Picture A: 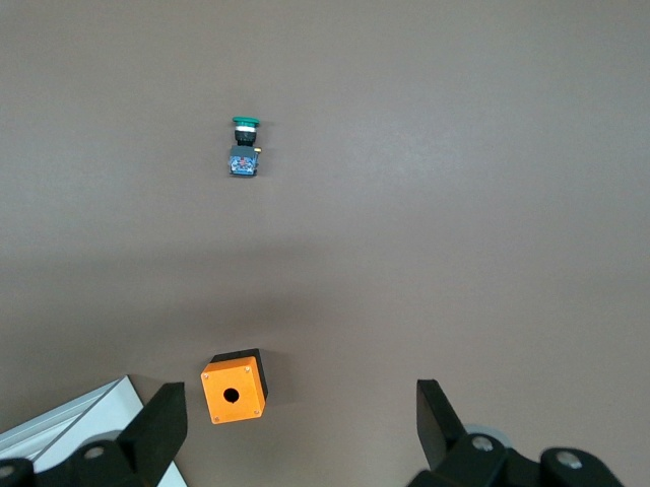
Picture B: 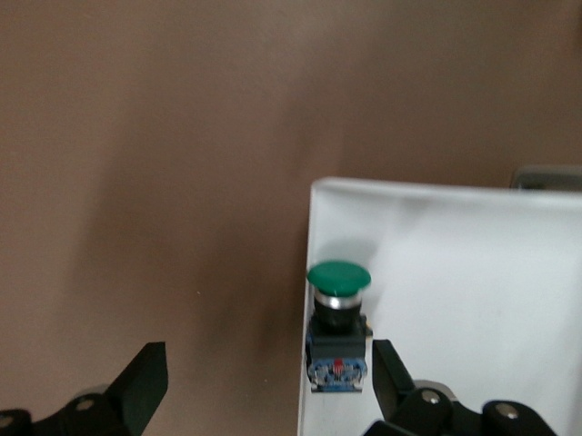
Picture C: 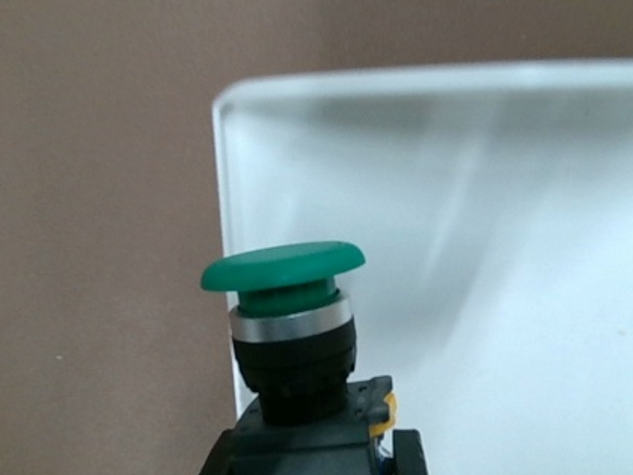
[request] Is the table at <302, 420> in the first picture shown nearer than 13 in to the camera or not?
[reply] no
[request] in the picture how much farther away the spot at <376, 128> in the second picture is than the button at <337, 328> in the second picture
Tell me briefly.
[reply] It's 2.4 in deeper.
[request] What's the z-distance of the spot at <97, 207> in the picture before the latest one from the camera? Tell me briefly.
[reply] Depth: 11.9 in.
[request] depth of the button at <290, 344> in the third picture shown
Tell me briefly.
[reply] Its depth is about 5.2 in.
